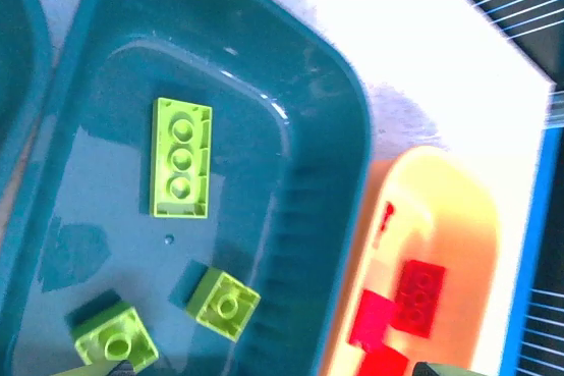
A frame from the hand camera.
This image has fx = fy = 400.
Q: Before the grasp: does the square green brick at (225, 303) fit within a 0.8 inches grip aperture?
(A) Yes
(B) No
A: (B) No
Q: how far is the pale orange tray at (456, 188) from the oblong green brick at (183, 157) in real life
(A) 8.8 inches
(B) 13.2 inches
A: (A) 8.8 inches
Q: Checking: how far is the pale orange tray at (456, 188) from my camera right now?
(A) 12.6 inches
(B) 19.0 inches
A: (A) 12.6 inches
